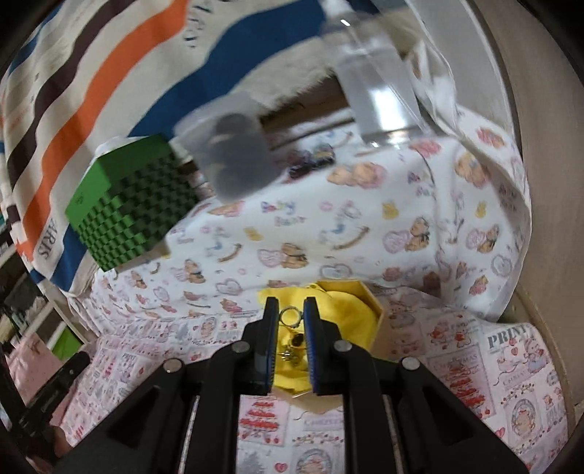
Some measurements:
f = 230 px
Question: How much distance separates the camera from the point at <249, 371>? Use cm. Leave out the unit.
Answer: 6.8

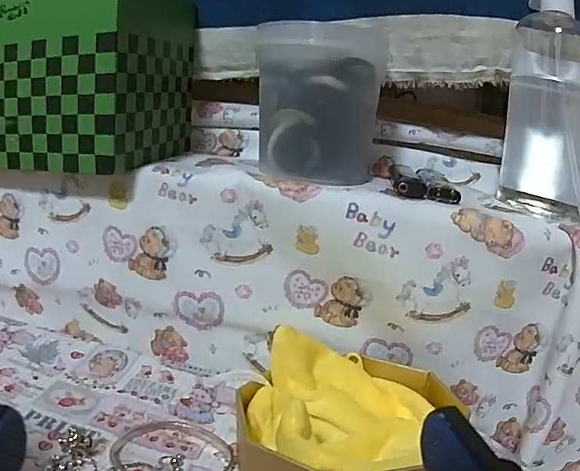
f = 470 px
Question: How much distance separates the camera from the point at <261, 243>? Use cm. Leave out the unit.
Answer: 30.2

